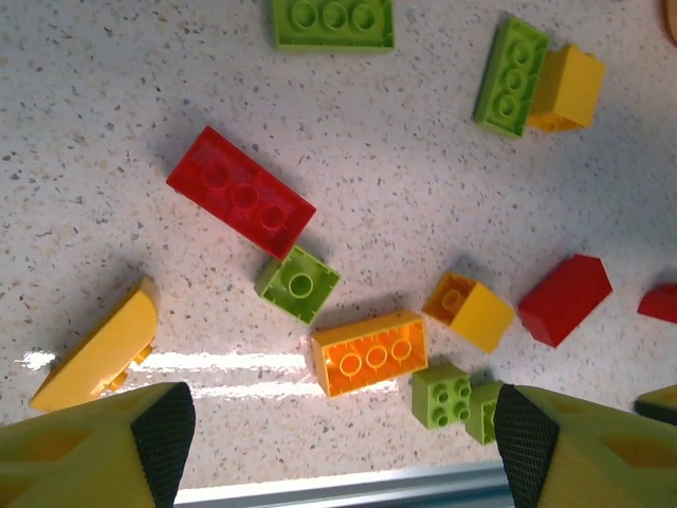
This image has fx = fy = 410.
**Question:** Left or right: which way does the red slope near (565, 300) travel to reach the orange brick near (370, 352) in this shot?
**Answer:** left

**Question:** As seen in the frame, should the red slope near (565, 300) be carried up or down to reach the red brick near (241, 204)?
**Answer:** up

**Question:** With respect to the orange brick near (370, 352), is the red brick near (241, 204) on the right or the left as seen in the photo?
**Answer:** left

**Question:** To line the gripper up with the yellow slope near (101, 349) along the image's horizontal axis, should it move left or right?
**Answer:** left

**Question:** If the red slope near (565, 300) stays put, does the yellow slope near (101, 349) need a nudge closer to the camera or farther from the camera to meet it?
**Answer:** farther

